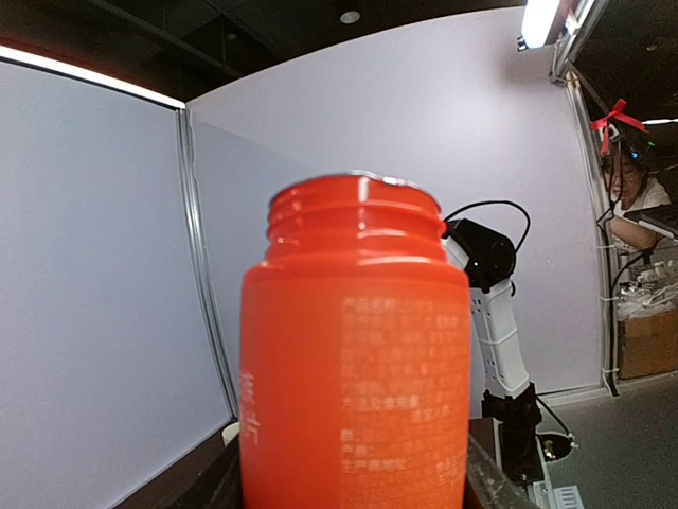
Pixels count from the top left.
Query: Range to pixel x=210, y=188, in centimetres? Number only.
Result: 96.9
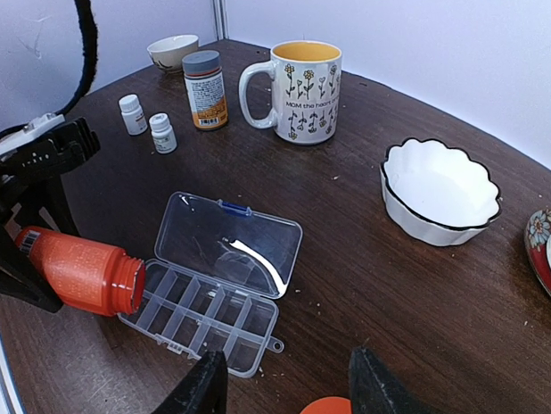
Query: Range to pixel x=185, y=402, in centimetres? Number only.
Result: 6.3
